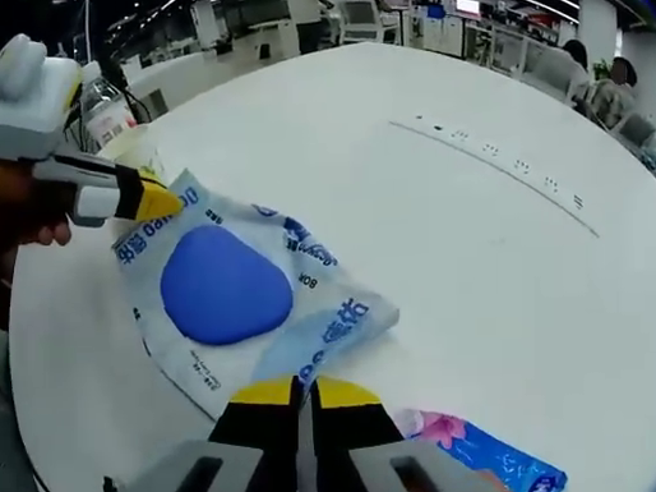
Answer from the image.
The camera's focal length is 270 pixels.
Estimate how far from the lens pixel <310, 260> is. The depth is 6.5 in.
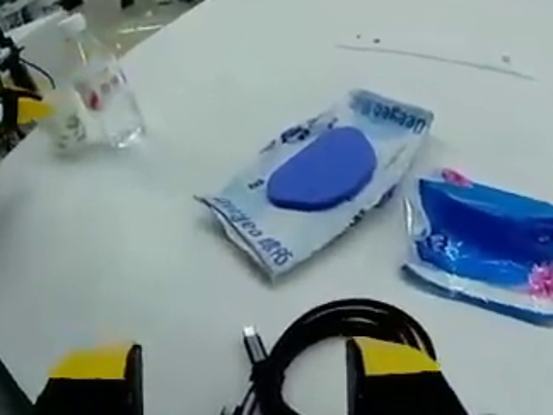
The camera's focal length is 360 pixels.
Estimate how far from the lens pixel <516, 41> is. The depth is 17.0 in.
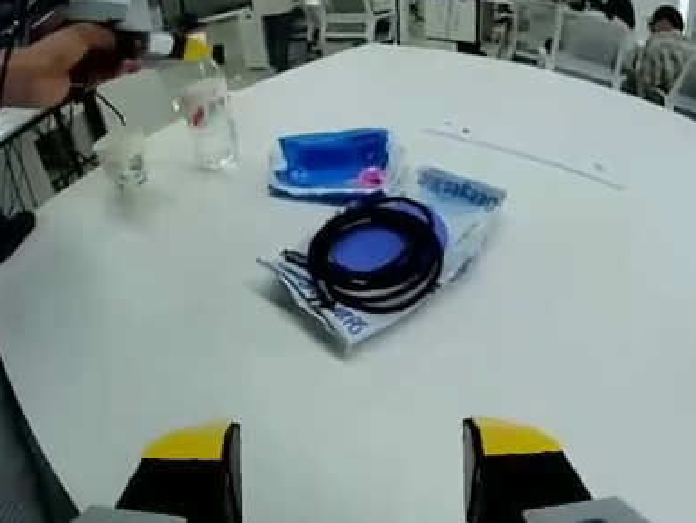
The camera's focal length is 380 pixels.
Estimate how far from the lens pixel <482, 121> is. The depth is 20.9 in.
